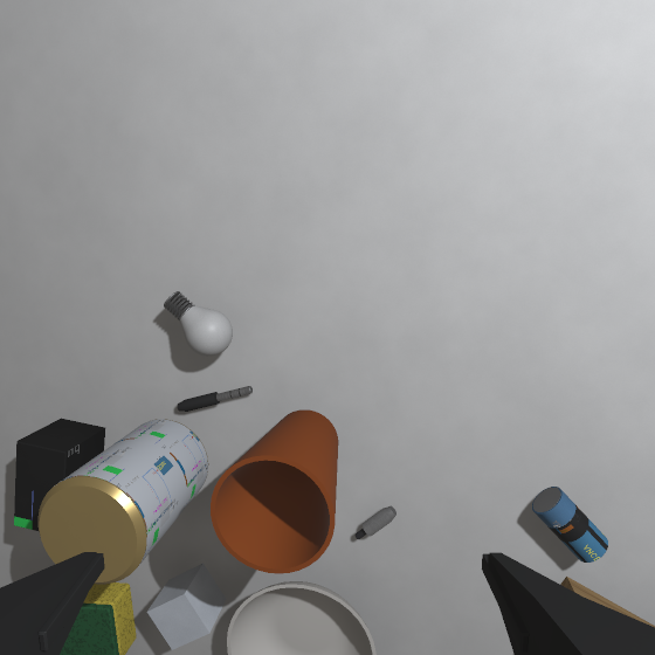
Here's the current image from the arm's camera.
**Question:** Of the battery at (570, 524) and the bowl at (297, 624), is the latter farther from the camera? Reply YES or NO.
**Answer:** YES

**Question:** Please tell me the depth of pixel (260, 85) as seen from the camera. I need it in centimeters.
**Answer:** It's roughly 34.9 centimeters from the lens.

**Question:** Estimate depth: the cup at (280, 496). I need it in centimeters.
**Answer:** Looks like 35.1 centimeters.

**Question:** Tell me the distance between the camera and the bulb at (200, 325). I need it in centimeters.
**Answer:** It's about 34.9 centimeters away.

**Question:** Which is further into the scene, the can at (124, 497) or the box at (50, 463)?
**Answer:** Looks like the box.

